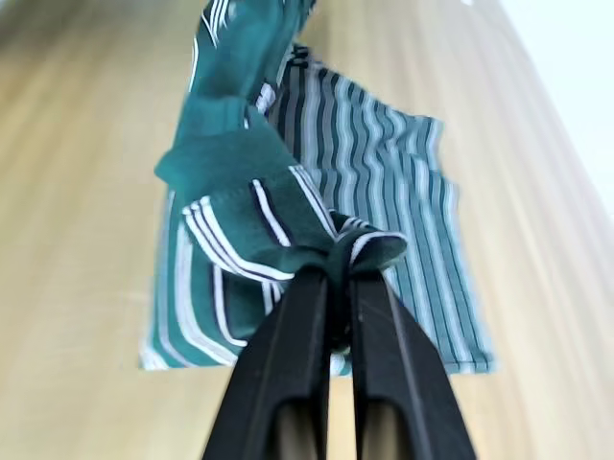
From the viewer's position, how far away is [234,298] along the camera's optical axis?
0.111 meters

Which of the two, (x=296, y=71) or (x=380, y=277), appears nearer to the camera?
(x=380, y=277)

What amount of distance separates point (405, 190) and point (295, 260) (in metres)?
0.270

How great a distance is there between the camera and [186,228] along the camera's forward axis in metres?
0.109

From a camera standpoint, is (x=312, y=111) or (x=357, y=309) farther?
(x=312, y=111)

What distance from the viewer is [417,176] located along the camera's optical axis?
35.0 cm

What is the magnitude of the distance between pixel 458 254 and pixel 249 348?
12.63 inches

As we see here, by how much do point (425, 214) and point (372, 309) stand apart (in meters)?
0.294

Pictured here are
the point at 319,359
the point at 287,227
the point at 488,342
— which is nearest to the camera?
the point at 319,359

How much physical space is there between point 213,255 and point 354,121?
0.286m

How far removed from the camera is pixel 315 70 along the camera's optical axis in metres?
0.344

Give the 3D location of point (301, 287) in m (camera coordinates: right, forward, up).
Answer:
(-0.003, 0.078, -0.011)

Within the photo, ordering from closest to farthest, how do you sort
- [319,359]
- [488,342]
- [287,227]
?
[319,359] < [287,227] < [488,342]

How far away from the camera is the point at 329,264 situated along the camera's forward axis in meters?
0.086

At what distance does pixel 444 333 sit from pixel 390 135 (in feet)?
0.773

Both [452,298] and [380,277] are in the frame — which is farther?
[452,298]

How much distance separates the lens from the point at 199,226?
0.107m

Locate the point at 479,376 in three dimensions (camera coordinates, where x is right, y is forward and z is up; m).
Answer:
(0.154, 0.271, -0.120)

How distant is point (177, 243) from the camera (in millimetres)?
157

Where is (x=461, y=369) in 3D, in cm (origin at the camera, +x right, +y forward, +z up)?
(13.5, 26.4, -11.1)

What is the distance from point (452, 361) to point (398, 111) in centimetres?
31.3

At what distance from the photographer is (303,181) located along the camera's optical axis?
0.366 ft

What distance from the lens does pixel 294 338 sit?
0.207 feet
